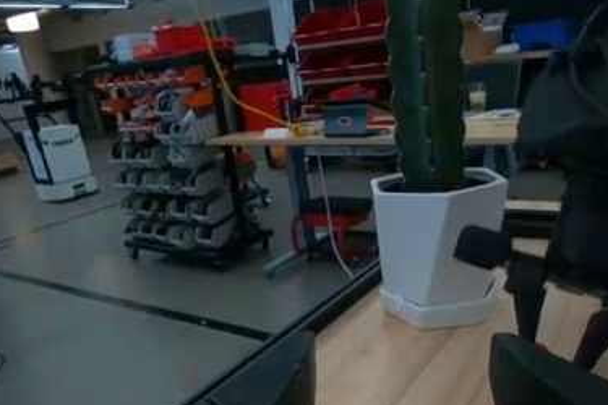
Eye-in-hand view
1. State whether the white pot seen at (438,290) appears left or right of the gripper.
right
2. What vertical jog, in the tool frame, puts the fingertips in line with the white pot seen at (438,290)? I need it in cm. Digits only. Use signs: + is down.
14.1
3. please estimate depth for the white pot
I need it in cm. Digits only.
52.1
